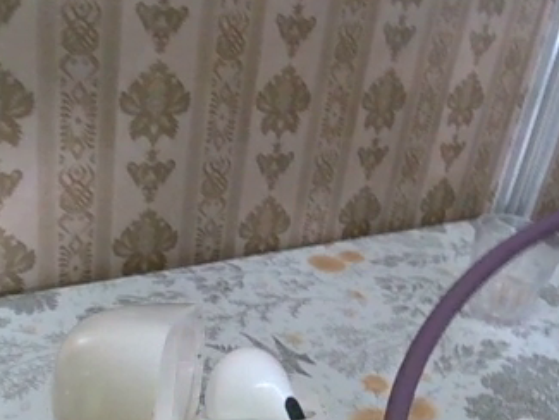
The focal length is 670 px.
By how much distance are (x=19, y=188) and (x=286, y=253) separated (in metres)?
0.29

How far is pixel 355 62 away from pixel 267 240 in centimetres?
20.9

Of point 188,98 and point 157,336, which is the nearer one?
point 157,336

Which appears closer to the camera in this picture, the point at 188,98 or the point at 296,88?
the point at 188,98

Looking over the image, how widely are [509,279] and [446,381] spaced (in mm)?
145

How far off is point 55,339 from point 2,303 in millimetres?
71

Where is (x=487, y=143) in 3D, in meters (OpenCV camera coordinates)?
(0.277, -0.087, 0.914)

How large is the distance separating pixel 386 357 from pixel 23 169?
0.34 m

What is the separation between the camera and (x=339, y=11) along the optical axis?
0.68 m

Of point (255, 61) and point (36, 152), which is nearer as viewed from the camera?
point (36, 152)

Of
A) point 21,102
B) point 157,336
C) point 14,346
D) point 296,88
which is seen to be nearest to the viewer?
point 157,336

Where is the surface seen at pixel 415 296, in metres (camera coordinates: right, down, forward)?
(0.138, 0.089, 0.684)

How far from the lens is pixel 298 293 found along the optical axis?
25.47 inches

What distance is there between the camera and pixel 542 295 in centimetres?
73.7

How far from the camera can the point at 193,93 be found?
617 mm

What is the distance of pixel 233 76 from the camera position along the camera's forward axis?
0.64 meters

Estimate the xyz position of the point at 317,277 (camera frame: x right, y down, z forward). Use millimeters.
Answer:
(38, 70, 686)

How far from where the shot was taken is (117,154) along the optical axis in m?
0.59

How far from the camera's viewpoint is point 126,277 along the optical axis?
2.042ft

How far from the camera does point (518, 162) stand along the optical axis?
948mm

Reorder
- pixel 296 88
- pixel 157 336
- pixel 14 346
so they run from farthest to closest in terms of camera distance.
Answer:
pixel 296 88
pixel 14 346
pixel 157 336

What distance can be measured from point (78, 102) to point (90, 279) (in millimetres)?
169

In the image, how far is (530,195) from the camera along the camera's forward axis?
0.96 metres
